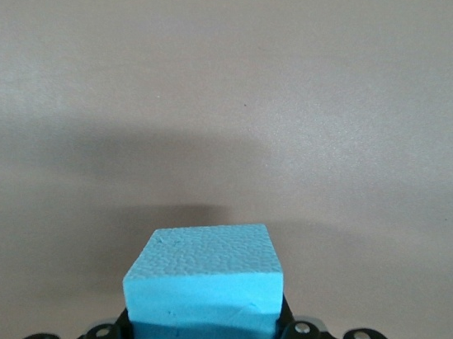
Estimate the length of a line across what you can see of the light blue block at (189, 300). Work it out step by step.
Physical span ≈ 5.7 cm
Edge pixels: (125, 300), (281, 300)
Apparent span = 281 − 125 = 156 px
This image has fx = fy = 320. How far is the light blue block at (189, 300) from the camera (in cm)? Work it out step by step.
Distance = focal length × physical span ÷ apparent span = 320 × 5.7 ÷ 156 = 11.7 cm
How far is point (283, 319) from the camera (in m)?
0.122
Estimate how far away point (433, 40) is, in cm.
21.6
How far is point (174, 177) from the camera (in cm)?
22.6
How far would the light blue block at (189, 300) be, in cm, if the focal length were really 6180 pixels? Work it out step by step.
Distance = focal length × physical span ÷ apparent span = 6180 × 5.7 ÷ 156 = 225.8 cm
